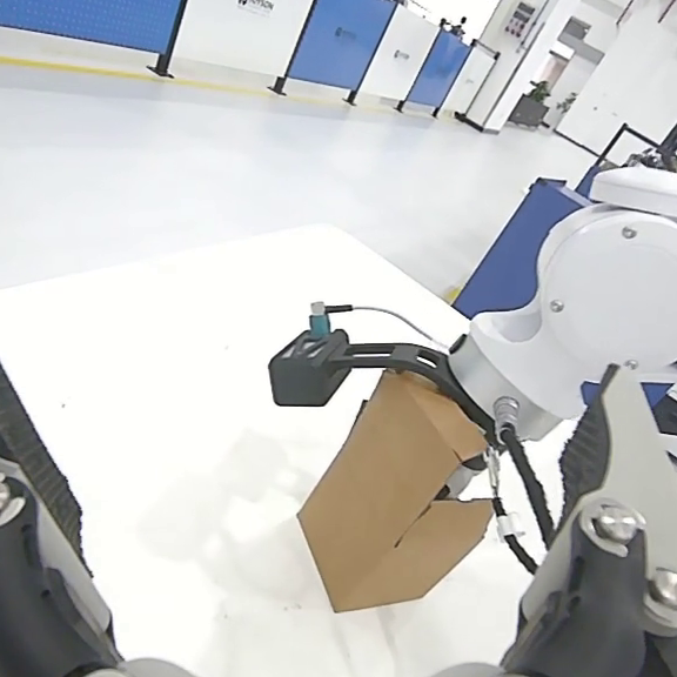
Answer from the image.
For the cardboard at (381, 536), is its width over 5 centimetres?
yes
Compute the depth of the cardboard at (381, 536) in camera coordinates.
The camera is 34.8 centimetres from the cardboard at (381, 536).
